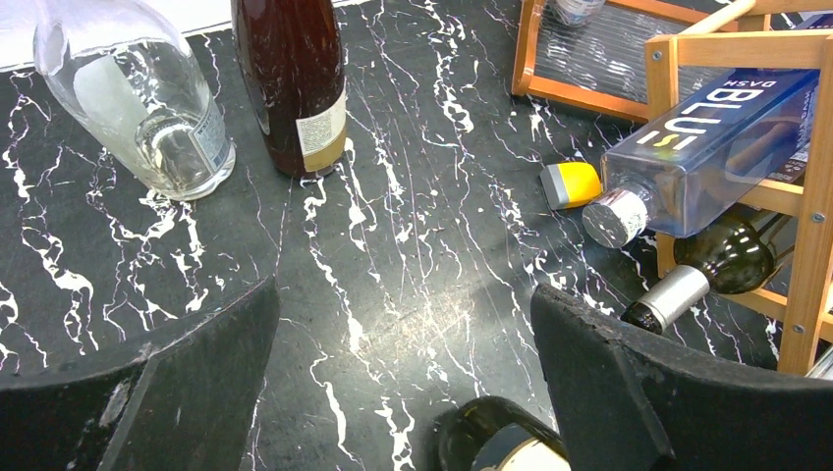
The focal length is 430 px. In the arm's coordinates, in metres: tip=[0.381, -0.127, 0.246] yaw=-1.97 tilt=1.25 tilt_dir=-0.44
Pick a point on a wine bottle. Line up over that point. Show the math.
Wine bottle: pixel (287, 39)
Going straight down, the gripper lands at: (368, 357)
Error right in the picture ≈ -0.065 m
Error up in the picture ≈ 0.168 m
Picture right, in the arm's axes = (cos(yaw), sin(yaw)) = (cos(-1.97), sin(-1.97)) = (-0.389, -0.921)
Picture up, in the arm's axes = (-sin(yaw), cos(yaw)) = (0.921, -0.389)
Move = error right × picture right + error up × picture up = -0.065 × (-0.389, -0.921) + 0.168 × (0.921, -0.389) = (0.180, -0.005) m
Goal = tip + move = (0.381, -0.127) + (0.180, -0.005) = (0.561, -0.132) m
Distance to move = √(0.180² + (-0.005)²) = 0.180 m
Lined up before moving (within 0.02 m)? 0.180 ≥ 0.02, so no
